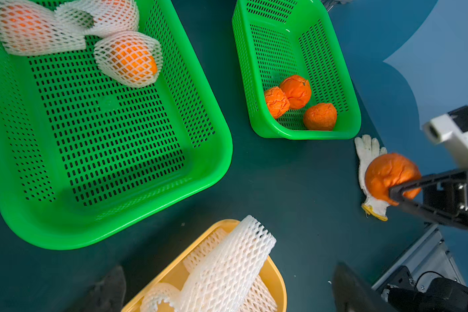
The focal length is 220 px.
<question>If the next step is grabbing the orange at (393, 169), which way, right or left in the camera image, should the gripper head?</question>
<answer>right</answer>
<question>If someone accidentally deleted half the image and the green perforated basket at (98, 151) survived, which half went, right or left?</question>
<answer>right</answer>
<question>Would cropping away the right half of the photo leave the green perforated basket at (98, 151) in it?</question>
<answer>yes</answer>
